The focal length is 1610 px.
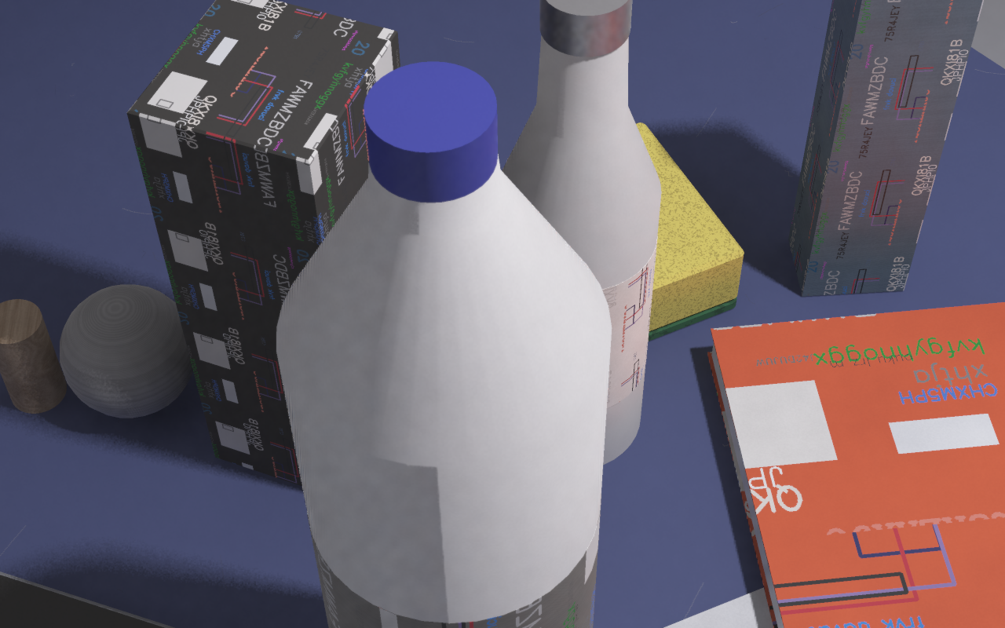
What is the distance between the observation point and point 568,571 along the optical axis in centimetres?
46.1

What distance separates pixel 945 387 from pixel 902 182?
0.290 feet

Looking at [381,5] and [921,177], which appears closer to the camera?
[921,177]

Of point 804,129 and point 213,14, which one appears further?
point 804,129

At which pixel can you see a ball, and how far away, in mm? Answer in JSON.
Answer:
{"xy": [126, 351], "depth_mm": 655}

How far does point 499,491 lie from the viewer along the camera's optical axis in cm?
40.7

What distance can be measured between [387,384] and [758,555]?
29.9 centimetres

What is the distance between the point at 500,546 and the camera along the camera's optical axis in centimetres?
42.7

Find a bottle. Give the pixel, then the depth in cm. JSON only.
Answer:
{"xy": [447, 381], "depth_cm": 38.6}

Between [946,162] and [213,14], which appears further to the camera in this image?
[946,162]

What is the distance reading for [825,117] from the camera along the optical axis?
671 millimetres

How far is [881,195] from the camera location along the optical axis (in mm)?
687

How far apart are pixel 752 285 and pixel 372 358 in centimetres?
38.3

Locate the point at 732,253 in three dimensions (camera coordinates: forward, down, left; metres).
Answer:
(0.702, -0.026, -0.101)

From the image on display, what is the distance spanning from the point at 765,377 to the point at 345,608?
26.7 centimetres

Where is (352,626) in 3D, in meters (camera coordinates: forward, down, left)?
(0.480, 0.093, 0.045)

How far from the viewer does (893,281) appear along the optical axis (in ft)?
2.398

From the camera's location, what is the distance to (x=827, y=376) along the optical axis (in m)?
0.682

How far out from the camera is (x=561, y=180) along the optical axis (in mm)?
558
